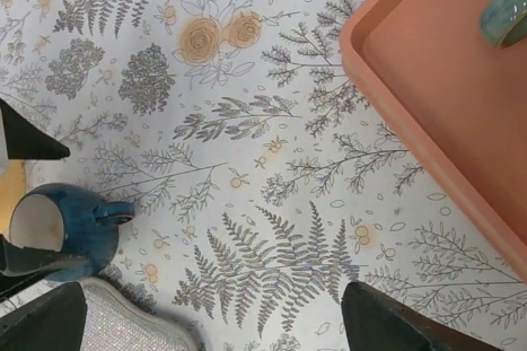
Input: Pulling the blue mug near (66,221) to centre it in the picture: is the leading edge its left or right side?
Output: right
Input: Is the pixel column number of the salmon-pink plastic tray near (465,95) lower than that of the image's centre column?
Output: no
Input: Suppose a camera move to centre the blue mug is too small. Which side of centre will the blue mug still be on, right or left?
Output: left
